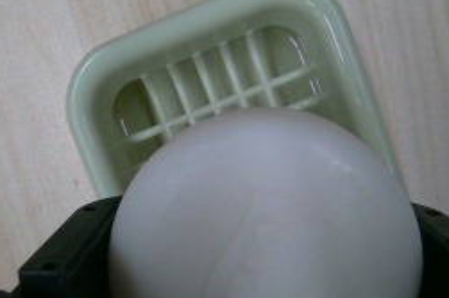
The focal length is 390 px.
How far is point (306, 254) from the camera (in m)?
0.068
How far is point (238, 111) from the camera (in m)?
0.074
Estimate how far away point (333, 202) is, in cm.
6.9
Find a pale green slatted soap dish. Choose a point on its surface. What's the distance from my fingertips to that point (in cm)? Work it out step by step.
Where the fingertips would meet: pixel (246, 215), depth ≈ 11.2 cm
Pale green slatted soap dish: pixel (106, 77), depth ≈ 11.2 cm
Ahead = object depth − fingertip depth = 11.2 − 11.2 = 0.0 cm
Right of the fingertips ≈ -4.0 cm
Down from the fingertips ≈ -4.0 cm
Total distance = √(ahead² + right² + down²) = √(0.0² + (-4.0)² + (-4.0)²) = 5.7 cm
